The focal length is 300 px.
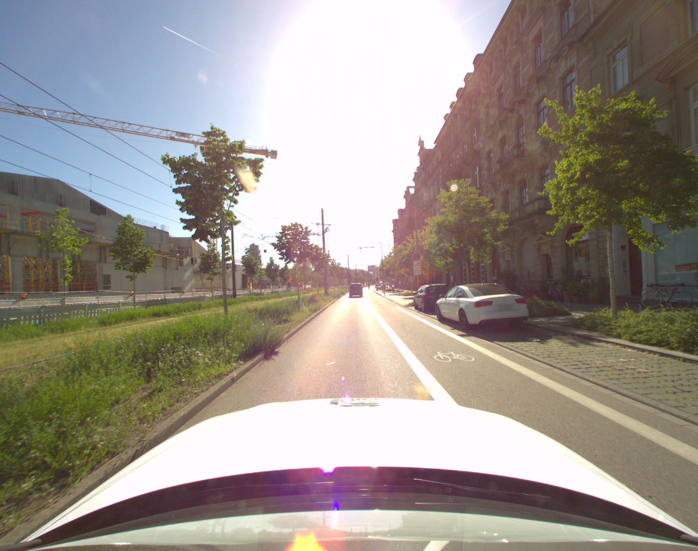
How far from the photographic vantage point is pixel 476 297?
933 cm

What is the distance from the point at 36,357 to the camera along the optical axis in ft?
24.3

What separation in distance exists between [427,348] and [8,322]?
51.6 feet

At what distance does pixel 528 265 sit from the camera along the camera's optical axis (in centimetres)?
2018

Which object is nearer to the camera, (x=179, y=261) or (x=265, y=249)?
(x=265, y=249)

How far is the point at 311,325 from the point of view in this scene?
11350 millimetres

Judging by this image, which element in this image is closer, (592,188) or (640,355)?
(640,355)

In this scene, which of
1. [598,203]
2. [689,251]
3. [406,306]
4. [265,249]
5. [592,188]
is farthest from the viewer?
[265,249]

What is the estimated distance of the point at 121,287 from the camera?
3896 cm

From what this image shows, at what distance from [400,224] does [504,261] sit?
50.9 metres

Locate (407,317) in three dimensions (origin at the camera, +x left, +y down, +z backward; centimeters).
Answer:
(-266, 192, -1370)

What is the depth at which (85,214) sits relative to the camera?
1379 inches

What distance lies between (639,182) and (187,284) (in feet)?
187

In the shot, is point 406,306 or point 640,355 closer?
point 640,355

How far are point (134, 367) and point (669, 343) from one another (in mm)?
9221

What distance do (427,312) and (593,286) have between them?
7.39 m

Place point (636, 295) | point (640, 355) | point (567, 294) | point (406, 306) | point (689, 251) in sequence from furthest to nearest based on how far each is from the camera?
1. point (406, 306)
2. point (567, 294)
3. point (636, 295)
4. point (689, 251)
5. point (640, 355)

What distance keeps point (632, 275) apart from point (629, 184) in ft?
26.6

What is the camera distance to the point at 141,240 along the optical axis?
18.2 m

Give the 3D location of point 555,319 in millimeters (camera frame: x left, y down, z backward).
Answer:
(-6761, 1424, -9779)

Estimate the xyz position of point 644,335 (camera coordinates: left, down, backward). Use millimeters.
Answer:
(-6062, 1217, -6105)

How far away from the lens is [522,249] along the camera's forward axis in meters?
20.8

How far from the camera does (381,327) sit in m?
10.7
